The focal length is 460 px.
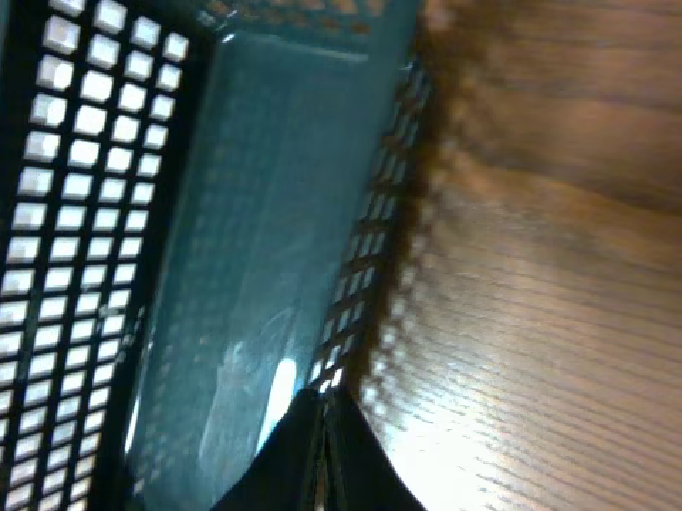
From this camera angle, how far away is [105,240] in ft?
0.606

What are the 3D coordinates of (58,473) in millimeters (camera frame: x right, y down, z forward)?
(-127, 98, 200)

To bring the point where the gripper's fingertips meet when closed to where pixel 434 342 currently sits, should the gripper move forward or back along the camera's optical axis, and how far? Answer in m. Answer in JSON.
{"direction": "forward", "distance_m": 0.078}

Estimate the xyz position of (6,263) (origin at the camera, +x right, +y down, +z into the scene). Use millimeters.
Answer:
(-115, 3, 152)

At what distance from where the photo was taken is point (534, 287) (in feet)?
0.522

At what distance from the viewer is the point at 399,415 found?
0.179m

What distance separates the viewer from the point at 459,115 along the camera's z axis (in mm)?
166

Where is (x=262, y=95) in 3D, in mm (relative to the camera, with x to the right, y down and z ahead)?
(-33, -67, 191)

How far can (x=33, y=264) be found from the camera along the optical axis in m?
0.161

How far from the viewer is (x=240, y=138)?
0.642ft

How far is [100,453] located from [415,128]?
20.9 cm

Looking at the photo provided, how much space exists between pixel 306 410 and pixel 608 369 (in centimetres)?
11.5

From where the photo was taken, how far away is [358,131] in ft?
0.578

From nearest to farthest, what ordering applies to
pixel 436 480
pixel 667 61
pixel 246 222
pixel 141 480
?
pixel 667 61 → pixel 436 480 → pixel 246 222 → pixel 141 480

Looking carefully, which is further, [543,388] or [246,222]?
[246,222]

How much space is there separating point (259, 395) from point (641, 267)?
151 millimetres

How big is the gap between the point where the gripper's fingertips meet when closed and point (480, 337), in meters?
0.090

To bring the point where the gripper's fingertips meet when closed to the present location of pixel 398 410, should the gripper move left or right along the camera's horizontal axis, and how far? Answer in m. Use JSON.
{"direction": "right", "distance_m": 0.026}

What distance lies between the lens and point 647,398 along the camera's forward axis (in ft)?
0.486

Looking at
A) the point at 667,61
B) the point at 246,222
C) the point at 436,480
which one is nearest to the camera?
the point at 667,61

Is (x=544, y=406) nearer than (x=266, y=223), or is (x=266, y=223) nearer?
(x=544, y=406)

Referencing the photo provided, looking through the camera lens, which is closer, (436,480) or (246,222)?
(436,480)

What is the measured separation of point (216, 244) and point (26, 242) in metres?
0.073

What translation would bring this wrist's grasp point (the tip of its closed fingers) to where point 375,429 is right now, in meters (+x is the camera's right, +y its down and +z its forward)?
(0.018, 0.034, 0.088)

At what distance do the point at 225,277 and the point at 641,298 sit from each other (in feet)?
0.510

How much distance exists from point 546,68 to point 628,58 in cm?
2.3

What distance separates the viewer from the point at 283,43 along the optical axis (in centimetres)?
18.5
